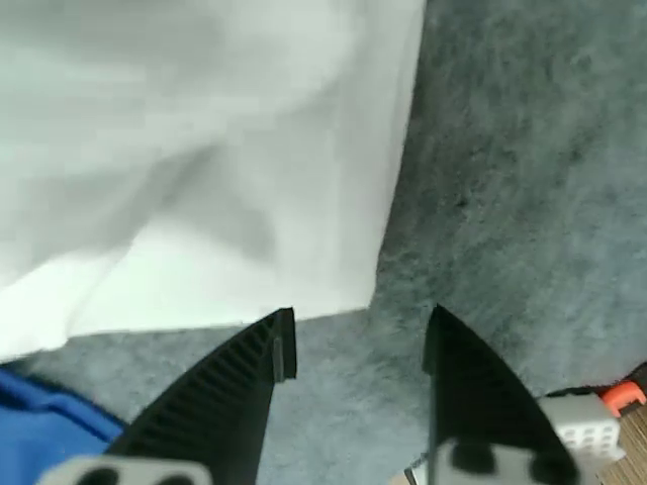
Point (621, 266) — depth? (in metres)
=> Its depth is about 0.173 m.
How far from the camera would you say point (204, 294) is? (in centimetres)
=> I'd say 14.3 cm.
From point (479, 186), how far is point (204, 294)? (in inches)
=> Roughly 3.6 in.
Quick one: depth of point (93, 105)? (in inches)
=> Looks like 4.2 in.
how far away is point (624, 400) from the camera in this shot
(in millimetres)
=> Maybe 223 mm.
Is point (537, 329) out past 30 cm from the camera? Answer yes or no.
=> No
